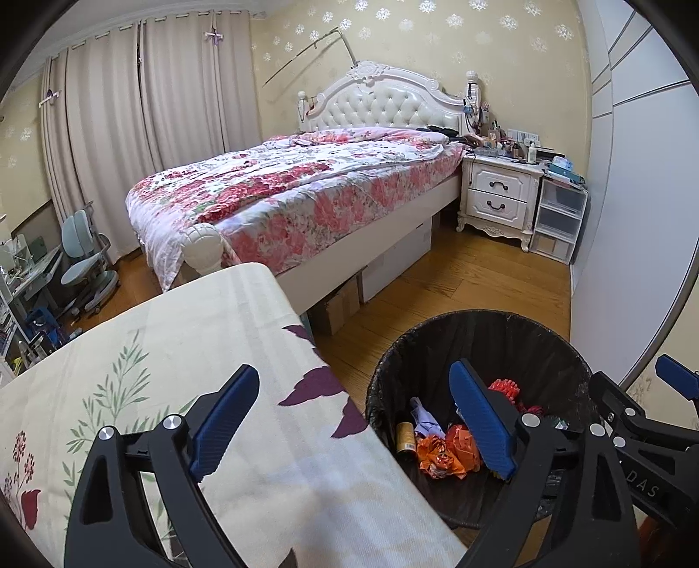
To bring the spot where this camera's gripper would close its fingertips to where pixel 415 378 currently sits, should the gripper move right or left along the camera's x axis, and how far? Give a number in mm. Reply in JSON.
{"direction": "right", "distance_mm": 81}

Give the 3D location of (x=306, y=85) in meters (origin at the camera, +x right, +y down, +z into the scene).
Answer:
(-0.484, -2.279, 2.251)

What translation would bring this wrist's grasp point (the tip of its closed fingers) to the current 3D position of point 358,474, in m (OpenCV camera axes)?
(0.005, 0.073, 0.003)

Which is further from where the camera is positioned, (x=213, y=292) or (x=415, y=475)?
(x=213, y=292)

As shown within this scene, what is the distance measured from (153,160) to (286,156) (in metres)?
1.908

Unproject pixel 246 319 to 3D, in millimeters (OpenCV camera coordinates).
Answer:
(-103, 25, 249)

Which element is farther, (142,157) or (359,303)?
(142,157)

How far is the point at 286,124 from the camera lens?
2.695 metres

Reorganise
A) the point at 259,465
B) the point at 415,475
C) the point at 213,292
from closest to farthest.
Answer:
the point at 259,465
the point at 415,475
the point at 213,292

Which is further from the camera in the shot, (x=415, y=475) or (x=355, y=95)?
(x=355, y=95)

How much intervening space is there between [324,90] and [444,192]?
1.820 meters

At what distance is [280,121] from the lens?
2718 mm

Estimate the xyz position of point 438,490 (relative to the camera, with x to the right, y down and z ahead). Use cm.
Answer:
(8.7, 19.7, 20.6)

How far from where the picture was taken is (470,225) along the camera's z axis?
1776 mm

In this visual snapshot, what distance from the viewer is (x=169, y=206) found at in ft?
2.291

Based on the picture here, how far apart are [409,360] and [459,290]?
1.063 m

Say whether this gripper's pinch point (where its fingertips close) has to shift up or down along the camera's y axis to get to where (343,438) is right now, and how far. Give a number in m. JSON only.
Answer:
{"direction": "down", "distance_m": 0.057}

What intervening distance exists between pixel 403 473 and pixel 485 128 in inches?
85.05

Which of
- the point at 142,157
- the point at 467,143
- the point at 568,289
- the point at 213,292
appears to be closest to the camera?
the point at 213,292

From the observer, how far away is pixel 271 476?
0.428 feet

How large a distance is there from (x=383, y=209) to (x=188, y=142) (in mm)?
2456

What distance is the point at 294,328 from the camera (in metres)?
0.238

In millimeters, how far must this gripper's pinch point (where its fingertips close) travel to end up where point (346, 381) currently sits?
824

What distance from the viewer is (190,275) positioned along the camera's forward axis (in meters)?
0.521

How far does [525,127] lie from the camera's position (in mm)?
1355

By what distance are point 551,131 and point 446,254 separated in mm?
1286

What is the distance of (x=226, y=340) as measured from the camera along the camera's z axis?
226 millimetres
